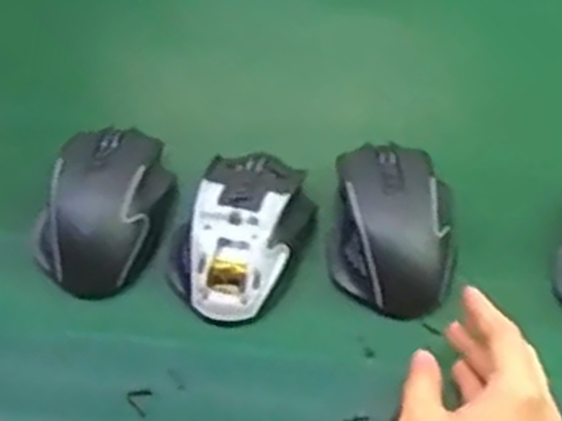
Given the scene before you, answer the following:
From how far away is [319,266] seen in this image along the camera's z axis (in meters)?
0.601

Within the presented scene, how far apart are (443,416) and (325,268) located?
0.151 metres

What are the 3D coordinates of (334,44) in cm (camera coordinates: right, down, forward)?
(4.4, -13.6, 82.6)

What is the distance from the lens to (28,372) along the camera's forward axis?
0.563m

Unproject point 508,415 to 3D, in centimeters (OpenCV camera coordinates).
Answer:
(10.5, 9.4, 45.5)

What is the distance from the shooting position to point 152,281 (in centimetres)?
59.7

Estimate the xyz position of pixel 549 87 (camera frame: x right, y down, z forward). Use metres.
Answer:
(0.215, -0.098, 0.803)

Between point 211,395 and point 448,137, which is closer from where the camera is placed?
point 211,395

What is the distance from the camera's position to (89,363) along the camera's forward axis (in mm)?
561

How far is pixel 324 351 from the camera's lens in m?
0.564

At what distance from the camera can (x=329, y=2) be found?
31.96 inches

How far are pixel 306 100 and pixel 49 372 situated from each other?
0.369 metres

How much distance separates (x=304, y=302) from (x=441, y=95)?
30.3 cm

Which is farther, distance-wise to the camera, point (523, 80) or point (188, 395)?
point (523, 80)

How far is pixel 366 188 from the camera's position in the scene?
58.5 centimetres

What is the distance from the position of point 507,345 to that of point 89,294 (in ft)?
0.826

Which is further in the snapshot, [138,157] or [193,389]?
[138,157]

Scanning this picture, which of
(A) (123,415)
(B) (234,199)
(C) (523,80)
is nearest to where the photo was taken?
(A) (123,415)

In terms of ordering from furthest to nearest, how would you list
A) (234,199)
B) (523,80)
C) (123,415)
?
1. (523,80)
2. (234,199)
3. (123,415)

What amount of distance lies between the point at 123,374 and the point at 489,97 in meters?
0.411

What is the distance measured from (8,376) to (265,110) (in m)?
0.368

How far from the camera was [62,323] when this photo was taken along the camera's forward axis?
581 millimetres

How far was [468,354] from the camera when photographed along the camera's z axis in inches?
21.07
